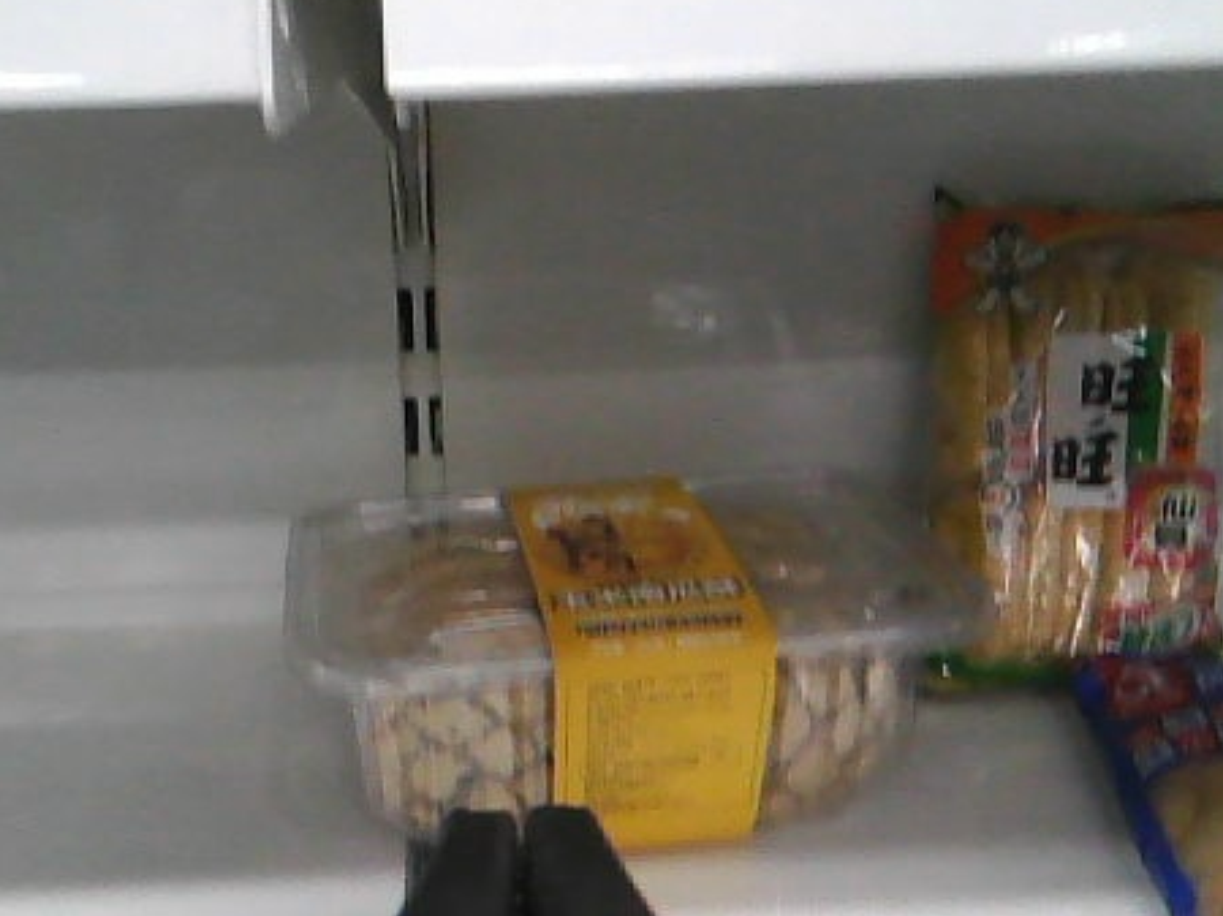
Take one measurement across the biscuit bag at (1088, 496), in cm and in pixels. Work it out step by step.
Physical size ~ 18.4 cm
Edges: (1087, 652), (1092, 209)
Size in the image = sqrt((1092 - 1087)**2 + (652 - 209)**2) = 443 px
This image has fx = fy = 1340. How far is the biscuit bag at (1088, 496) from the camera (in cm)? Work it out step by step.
Depth = focal length * physical size / size in the image = 1340 * 18.4 / 443 = 55.7 cm
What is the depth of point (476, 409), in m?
0.622
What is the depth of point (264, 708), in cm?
58.5
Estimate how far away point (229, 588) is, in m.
0.655
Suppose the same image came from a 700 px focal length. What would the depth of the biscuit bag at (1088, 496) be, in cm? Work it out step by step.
Depth = focal length * physical size / size in the image = 700 * 18.4 / 443 = 29.1 cm
